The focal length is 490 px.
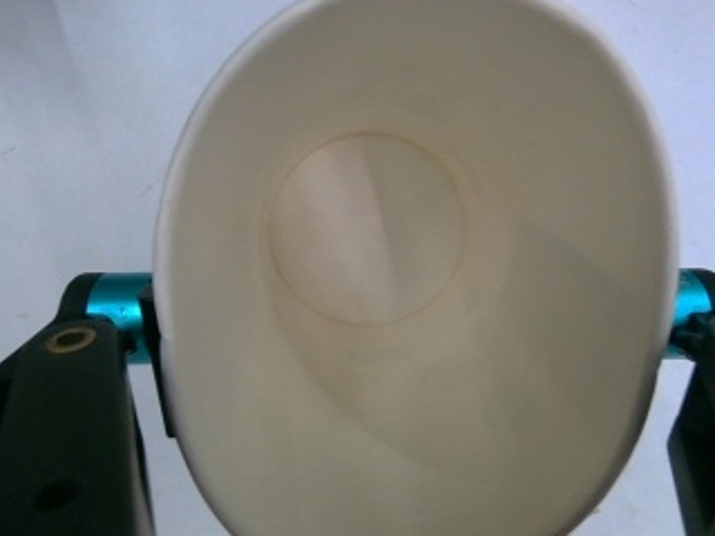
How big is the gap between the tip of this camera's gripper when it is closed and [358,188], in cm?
2.6

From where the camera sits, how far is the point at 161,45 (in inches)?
8.92

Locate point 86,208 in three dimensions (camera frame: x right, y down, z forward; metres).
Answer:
(-0.119, -0.026, 0.210)

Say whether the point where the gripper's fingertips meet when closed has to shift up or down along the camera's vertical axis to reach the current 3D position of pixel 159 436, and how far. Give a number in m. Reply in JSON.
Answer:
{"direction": "down", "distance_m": 0.061}

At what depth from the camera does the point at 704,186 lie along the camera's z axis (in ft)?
0.723

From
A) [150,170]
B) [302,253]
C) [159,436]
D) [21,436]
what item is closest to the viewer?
[21,436]

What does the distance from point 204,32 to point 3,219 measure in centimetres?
12.5

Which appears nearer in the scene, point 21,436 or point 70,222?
point 21,436

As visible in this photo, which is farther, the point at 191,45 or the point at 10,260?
the point at 191,45

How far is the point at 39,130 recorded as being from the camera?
0.711 ft

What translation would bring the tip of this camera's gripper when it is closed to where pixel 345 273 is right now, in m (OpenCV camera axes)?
(-0.009, -0.005, 0.005)

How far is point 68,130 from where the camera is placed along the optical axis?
0.217m

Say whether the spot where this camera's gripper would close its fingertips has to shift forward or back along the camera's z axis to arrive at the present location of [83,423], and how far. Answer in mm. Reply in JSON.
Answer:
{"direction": "back", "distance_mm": 63}

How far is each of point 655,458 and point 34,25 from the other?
0.336 meters

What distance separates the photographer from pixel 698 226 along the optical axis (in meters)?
0.217

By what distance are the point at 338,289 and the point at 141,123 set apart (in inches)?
6.09

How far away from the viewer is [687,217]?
8.56 inches

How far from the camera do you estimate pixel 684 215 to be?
217mm

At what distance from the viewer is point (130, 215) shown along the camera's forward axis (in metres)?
0.210

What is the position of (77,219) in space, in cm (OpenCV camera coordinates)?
(-12.3, -2.1, 20.9)

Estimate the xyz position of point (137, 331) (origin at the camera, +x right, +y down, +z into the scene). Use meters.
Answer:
(-0.031, 0.009, 0.067)

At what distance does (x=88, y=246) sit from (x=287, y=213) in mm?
135

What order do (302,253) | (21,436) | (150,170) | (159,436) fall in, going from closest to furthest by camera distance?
(21,436)
(302,253)
(159,436)
(150,170)

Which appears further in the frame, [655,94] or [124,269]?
[655,94]

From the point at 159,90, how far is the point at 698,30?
25.8cm

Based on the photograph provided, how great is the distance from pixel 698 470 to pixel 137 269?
7.88 inches

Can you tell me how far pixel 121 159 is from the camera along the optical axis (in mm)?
215
